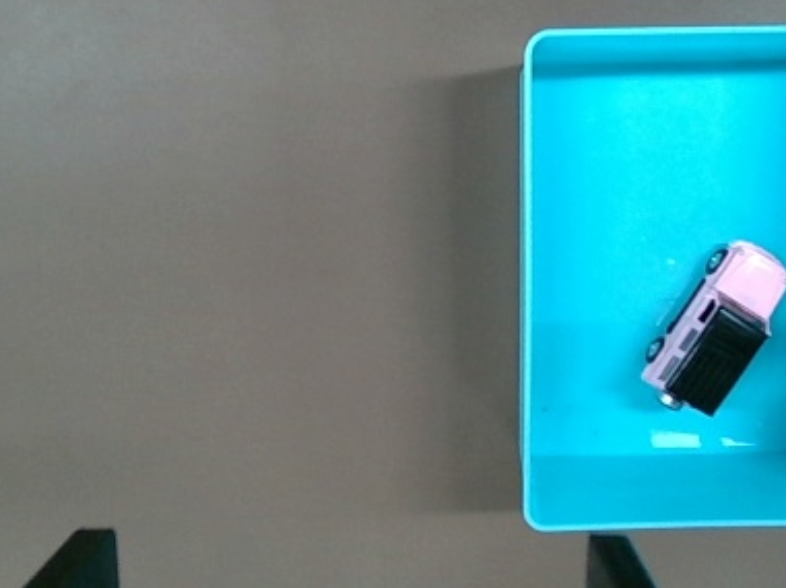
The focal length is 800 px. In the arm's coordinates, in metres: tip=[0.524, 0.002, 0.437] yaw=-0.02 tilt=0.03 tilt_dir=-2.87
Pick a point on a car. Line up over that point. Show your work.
Car: at (708, 345)
Where the gripper would land: (407, 274)
Gap right in the image ≈ 0.196 m
Gap up in the image ≈ -0.040 m
Image right, in the arm's axes = (cos(yaw), sin(yaw)) = (cos(-0.02), sin(-0.02)) = (1.000, -0.020)
Image up, in the arm's axes = (-sin(yaw), cos(yaw)) = (0.020, 1.000)
Move = gap right × image right + gap up × image up = 0.196 × (1.000, -0.020) + (-0.040) × (0.020, 1.000) = (0.195, -0.044) m
Goal = tip + move = (0.524, 0.002) + (0.195, -0.044) = (0.719, -0.042) m
Distance to move = √(0.195² + (-0.044)²) = 0.200 m
Lined up already (within 0.02 m)? 0.200 ≥ 0.02, so no
